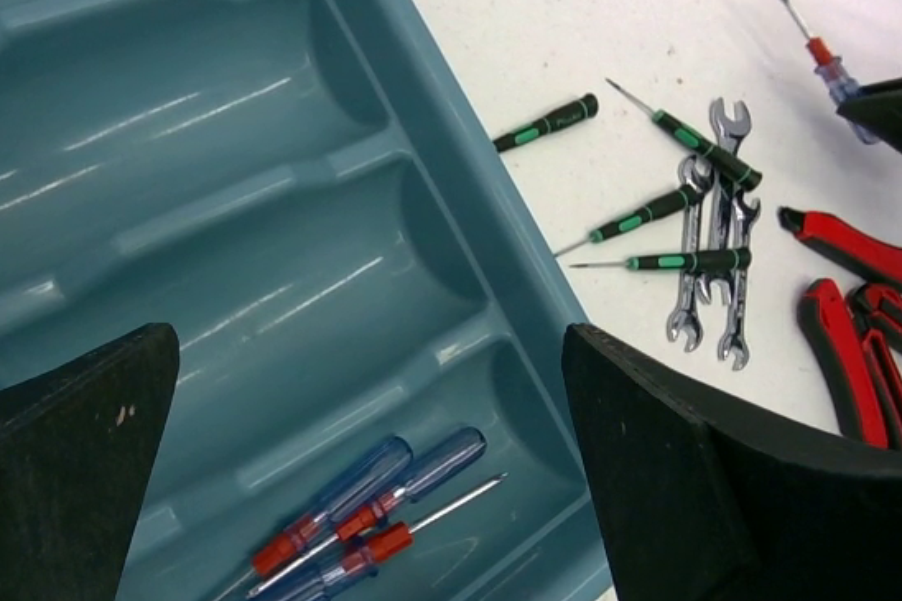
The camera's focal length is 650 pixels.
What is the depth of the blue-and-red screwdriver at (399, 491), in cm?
35.4
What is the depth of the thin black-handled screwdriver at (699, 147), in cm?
51.5
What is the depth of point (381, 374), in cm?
32.7
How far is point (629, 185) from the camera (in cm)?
48.7
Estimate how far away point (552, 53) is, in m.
0.492
